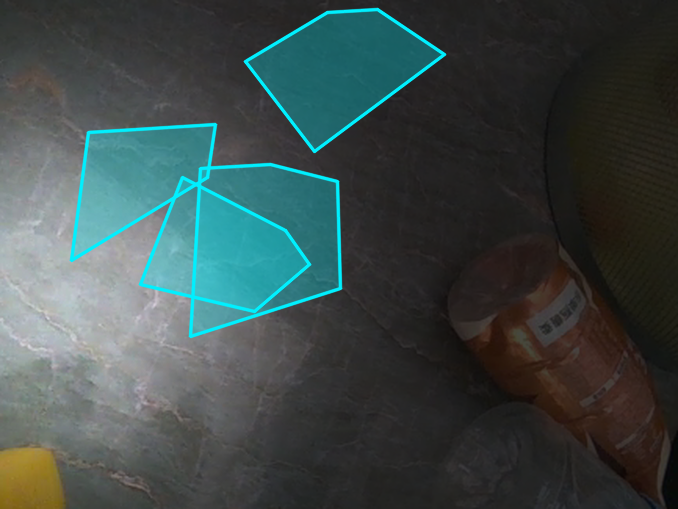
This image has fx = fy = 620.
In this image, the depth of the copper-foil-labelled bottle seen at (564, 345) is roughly 23.7 cm.
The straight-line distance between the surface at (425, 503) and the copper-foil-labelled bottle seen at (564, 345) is 9.1 cm.
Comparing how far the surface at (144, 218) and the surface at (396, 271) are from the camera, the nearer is the surface at (144, 218).
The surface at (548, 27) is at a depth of 35.4 cm.
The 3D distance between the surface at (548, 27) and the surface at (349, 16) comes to 13.2 cm.
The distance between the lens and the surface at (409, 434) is 26.8 cm.
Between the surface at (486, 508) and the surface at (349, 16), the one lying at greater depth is the surface at (349, 16).
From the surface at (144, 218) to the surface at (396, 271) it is 11.2 cm.
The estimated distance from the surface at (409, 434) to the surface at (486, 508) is 4.6 cm.
